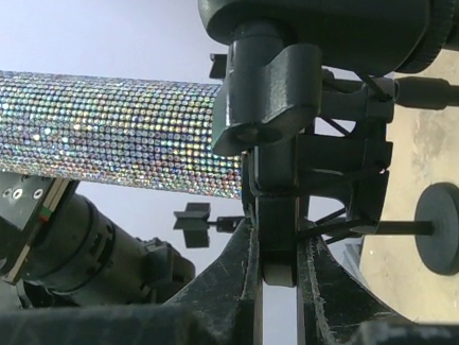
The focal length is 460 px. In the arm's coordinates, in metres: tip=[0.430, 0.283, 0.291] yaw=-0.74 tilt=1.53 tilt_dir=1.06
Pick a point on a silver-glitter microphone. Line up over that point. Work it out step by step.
Silver-glitter microphone: pixel (53, 125)
Where the gripper would land: right of the picture
Offset right in the picture ~ -0.001 m
Offset up in the picture ~ 0.041 m
Picture right, in the arm's axes = (cos(yaw), sin(yaw)) = (cos(-0.74), sin(-0.74)) = (0.738, -0.674)
Picture up, in the arm's axes = (-sin(yaw), cos(yaw)) = (0.674, 0.738)
Move = offset right * picture right + offset up * picture up = -0.001 * (0.738, -0.674) + 0.041 * (0.674, 0.738) = (0.027, 0.031) m
New position = tip + move = (0.430, 0.283) + (0.027, 0.031) = (0.457, 0.314) m
Length of the move = sqrt(0.027**2 + 0.031**2) = 0.041 m
Lined up to begin with (within 0.02 m)? 0.041 >= 0.02, so no
